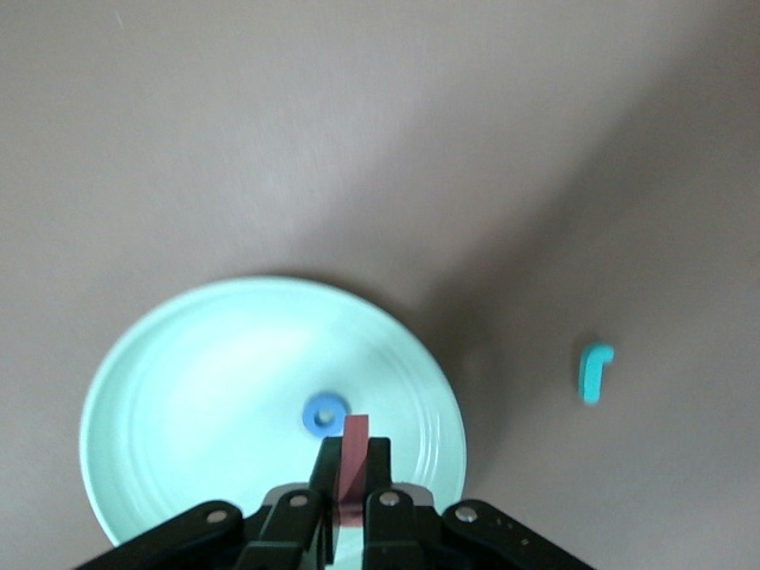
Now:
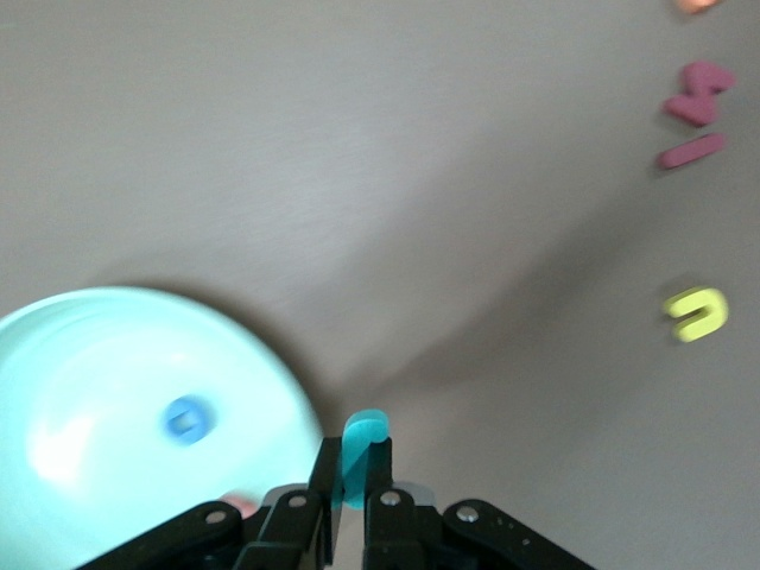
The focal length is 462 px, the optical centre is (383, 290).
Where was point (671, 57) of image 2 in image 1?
out of view
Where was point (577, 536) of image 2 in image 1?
[686, 482]
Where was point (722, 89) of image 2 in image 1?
out of view
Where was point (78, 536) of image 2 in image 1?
hidden
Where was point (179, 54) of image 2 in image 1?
[303, 37]
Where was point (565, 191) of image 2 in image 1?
[679, 157]
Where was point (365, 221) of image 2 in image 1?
[489, 196]
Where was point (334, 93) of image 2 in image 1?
[458, 70]
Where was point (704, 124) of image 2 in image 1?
out of view
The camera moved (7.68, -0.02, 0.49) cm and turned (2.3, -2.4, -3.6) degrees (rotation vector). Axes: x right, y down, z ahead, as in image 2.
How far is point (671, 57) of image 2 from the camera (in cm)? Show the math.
Same point in image 1: out of view, so can't triangulate
Depth ≈ 21.6 cm
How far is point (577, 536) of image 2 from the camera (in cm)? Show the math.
Same point in image 1: (686, 482)
Lens distortion: small
With the camera's turn undone = (686, 482) rotated by (-2.3, 2.4, 3.6) degrees = (707, 530)
Disparity in x = 707 − 577 = 130 px
Pixels from centre = 707 − 383 = 324 px
Depth = (focal length × move right − pixels from centre × move ahead) / disparity = (462 × 7.68 − 324 × 0.49) / 130 = (3548.16 − 158.76) / 130 = 3389.4 / 130 = 26.1 cm
